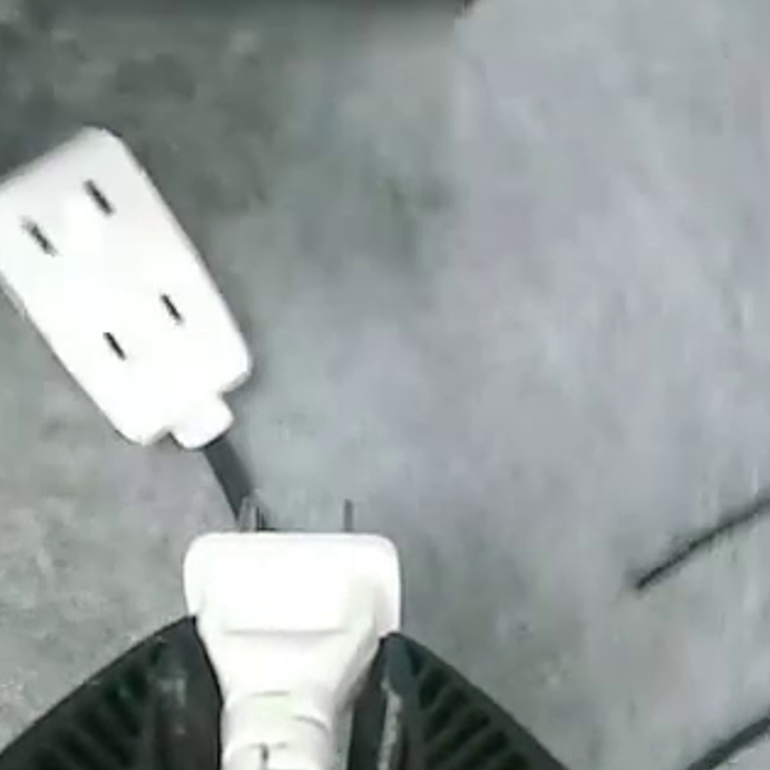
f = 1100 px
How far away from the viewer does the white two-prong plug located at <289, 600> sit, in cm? 12 centimetres
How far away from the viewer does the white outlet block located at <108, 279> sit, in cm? 19 centimetres
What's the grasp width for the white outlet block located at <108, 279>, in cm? 3 centimetres
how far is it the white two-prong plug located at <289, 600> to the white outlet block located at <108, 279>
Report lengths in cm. 9 centimetres
